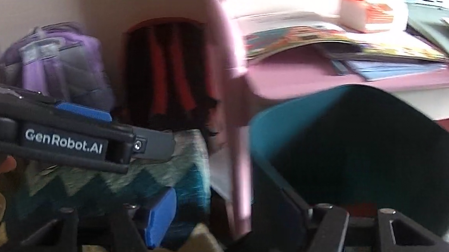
Based on the photo, is the red-black backpack at <166, 64> narrow enough to grip with fingers that open to 16 centimetres?
Answer:
no
in the photo, does the red-black backpack at <166, 64> have to go down or up to get to the dark bin at <342, 146>?
Answer:
down
Keeping the red-black backpack at <166, 64> where it is, which way must the dark bin at <342, 146> be moved to reach it, right or left?
Answer:
left
Seen from the camera, does the dark bin at <342, 146> have to move closer or farther to get over to the red-black backpack at <166, 64>?
Answer:
farther
